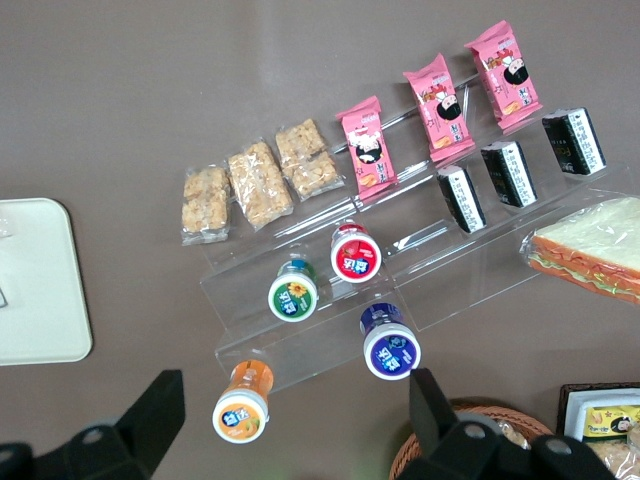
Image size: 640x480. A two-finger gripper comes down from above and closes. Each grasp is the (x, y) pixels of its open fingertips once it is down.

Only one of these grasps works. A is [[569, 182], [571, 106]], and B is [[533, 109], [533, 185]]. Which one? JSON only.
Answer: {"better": "A", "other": "misses"}

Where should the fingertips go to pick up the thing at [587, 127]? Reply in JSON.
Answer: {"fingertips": [[545, 159], [596, 130]]}

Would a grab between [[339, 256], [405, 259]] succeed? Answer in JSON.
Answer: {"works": false, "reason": "finger_hits_object"}

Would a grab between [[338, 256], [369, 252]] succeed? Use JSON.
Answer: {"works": false, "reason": "too_narrow"}

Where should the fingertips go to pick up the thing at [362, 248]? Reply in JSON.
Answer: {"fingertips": [[323, 262], [384, 242]]}

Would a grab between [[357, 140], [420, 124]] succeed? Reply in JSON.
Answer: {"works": false, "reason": "finger_hits_object"}

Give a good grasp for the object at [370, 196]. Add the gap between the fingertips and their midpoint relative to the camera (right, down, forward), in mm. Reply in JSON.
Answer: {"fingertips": [[343, 160], [390, 145]], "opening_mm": 67, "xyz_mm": [58, -120, 528]}

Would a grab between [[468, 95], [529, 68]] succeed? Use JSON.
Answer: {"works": true}

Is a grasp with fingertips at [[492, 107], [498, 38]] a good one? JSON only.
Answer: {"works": false, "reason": "too_narrow"}

